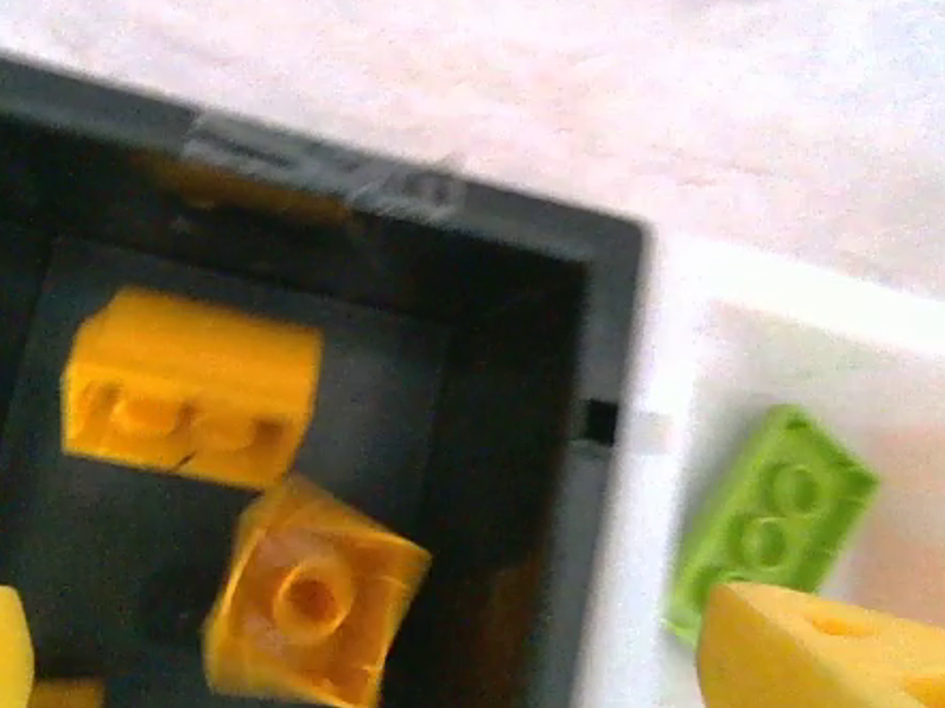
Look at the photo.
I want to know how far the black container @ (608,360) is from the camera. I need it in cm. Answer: about 13.5 centimetres
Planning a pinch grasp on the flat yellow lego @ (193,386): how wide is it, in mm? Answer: about 49 millimetres
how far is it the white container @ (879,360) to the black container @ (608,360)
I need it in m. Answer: about 0.066 metres
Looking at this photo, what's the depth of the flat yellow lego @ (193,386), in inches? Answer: about 6.7 inches
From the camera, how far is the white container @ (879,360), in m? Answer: about 0.161 metres
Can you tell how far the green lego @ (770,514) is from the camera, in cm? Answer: about 20.9 centimetres
